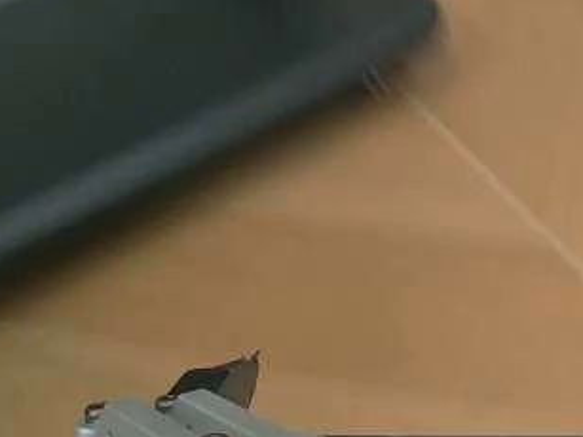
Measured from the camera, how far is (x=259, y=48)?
0.59 metres

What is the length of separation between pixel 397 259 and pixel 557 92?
0.668 feet

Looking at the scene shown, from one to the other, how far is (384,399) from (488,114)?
0.853 feet

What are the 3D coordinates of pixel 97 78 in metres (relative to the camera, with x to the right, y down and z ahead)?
(-0.151, -0.111, 0.613)

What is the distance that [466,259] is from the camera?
48.9cm

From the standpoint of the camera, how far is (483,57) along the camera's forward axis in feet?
2.07

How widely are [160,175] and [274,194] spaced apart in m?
0.10

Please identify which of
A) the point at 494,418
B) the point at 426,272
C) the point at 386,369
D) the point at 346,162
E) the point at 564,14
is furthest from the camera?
the point at 564,14

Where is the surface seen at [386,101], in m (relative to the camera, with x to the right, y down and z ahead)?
(0.080, -0.098, 0.618)

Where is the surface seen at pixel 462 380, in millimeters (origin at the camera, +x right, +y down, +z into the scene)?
(100, 95, 428)

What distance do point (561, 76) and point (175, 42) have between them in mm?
318

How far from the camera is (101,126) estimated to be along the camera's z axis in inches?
22.41

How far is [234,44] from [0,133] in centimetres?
19.1

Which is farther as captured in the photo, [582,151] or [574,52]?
[574,52]

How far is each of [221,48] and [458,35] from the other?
0.22 m

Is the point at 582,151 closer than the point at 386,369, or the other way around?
the point at 386,369

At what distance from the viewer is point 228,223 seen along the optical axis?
57.8 cm

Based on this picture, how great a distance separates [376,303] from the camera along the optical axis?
0.49 meters

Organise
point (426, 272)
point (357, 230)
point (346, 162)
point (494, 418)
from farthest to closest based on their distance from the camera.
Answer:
point (346, 162) → point (357, 230) → point (426, 272) → point (494, 418)

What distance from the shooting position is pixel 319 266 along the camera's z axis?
0.52m

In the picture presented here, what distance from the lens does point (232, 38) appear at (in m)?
0.60

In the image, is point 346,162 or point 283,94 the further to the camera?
point 346,162

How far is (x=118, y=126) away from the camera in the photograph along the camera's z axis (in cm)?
56.3
